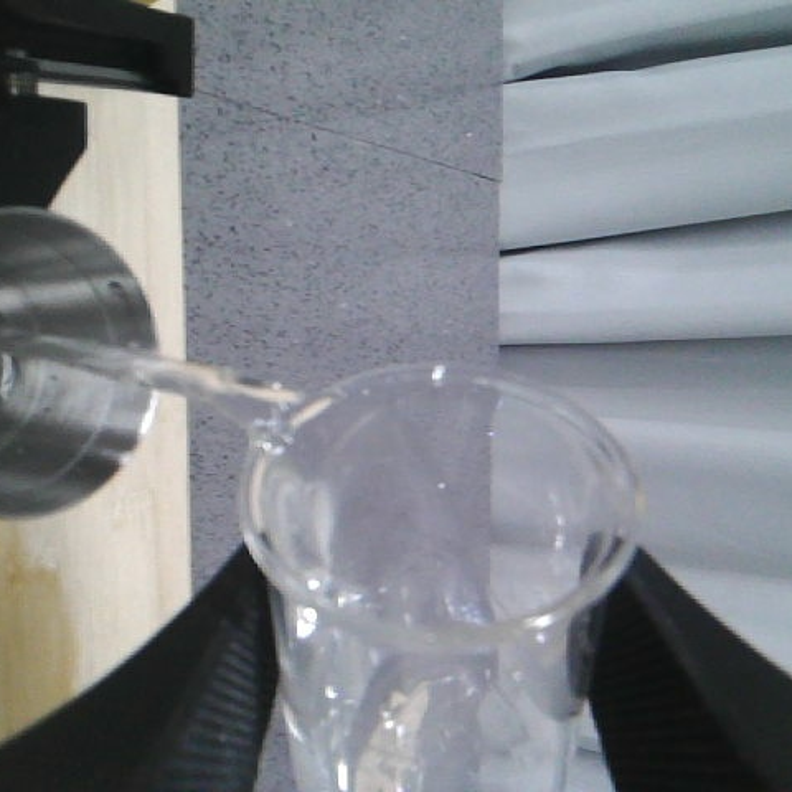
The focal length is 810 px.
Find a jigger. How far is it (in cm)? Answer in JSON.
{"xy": [27, 380], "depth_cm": 13.0}
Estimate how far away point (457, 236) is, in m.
0.537
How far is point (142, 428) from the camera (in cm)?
13.7
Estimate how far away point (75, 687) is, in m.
0.282
